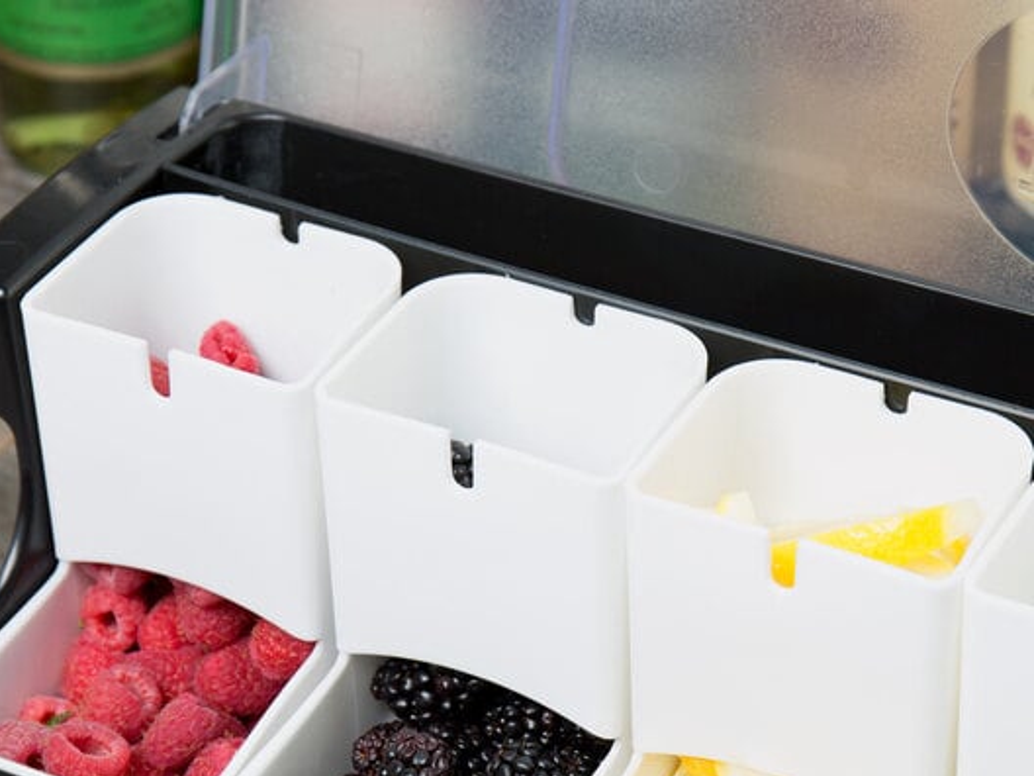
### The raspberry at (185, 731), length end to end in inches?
1 in

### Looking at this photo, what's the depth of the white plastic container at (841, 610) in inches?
35 in

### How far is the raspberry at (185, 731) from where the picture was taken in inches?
39 in

